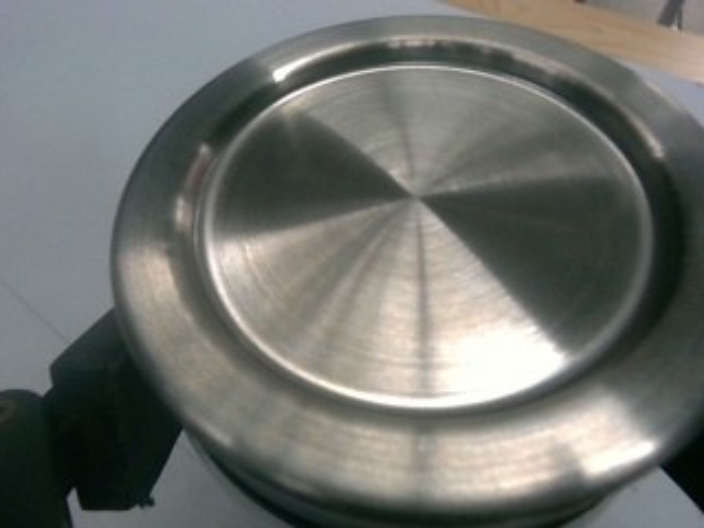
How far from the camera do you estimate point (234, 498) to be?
0.138m

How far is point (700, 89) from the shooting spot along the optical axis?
10.35 inches

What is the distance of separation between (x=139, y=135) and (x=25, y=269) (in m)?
0.088

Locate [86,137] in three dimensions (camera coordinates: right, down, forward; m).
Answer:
(-0.135, -0.064, 0.241)

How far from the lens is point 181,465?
0.145 metres

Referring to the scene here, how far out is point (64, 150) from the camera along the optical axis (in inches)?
9.24

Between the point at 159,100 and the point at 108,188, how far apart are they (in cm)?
7.0

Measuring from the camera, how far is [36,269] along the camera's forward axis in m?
0.190

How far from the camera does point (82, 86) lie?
269 millimetres

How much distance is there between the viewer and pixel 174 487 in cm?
14.1

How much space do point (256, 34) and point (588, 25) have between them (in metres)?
0.226

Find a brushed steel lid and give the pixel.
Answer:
[425, 232]

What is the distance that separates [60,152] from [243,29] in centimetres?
14.4

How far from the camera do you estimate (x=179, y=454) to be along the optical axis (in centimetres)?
14.6

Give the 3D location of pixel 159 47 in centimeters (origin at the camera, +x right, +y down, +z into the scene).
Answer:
(-11.9, -13.5, 29.5)
